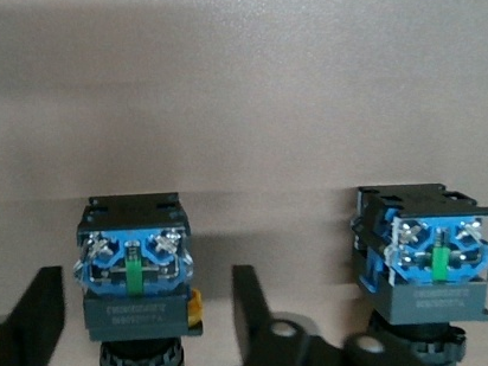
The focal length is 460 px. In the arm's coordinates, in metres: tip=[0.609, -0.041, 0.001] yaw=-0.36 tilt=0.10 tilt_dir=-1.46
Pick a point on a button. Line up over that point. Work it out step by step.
Button: at (134, 278)
Going straight down, the gripper lands at: (146, 285)
Error right in the picture: about -0.003 m
Error up in the picture: about 0.018 m
Picture right, in the arm's axes = (cos(yaw), sin(yaw)) = (cos(-0.36), sin(-0.36)) = (0.936, -0.352)
Picture up, in the arm's axes = (-sin(yaw), cos(yaw)) = (0.352, 0.936)
Move = error right * picture right + error up * picture up = -0.003 * (0.936, -0.352) + 0.018 * (0.352, 0.936) = (0.004, 0.018) m
Goal = tip + move = (0.609, -0.041) + (0.004, 0.018) = (0.613, -0.023) m
Length of the move = sqrt(0.004^2 + 0.018^2) = 0.018 m
Lined up to begin with (within 0.02 m)? 0.018 < 0.02, so yes
